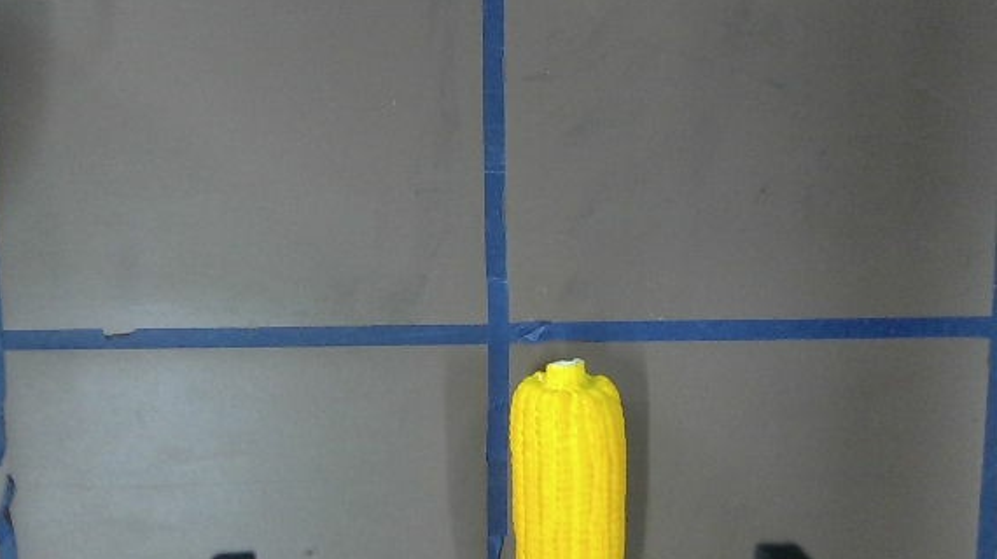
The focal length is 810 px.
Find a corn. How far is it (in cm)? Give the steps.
Pixel: (567, 411)
Edges: (515, 524), (625, 524)
Span in the image = 625 - 515 = 110 px
Physical span ~ 4.8 cm
Distance = focal length * physical span / span in the image = 810 * 4.8 / 110 = 35.3 cm
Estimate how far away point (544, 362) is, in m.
0.38
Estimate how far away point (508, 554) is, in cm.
39.5
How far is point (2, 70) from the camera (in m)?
0.38
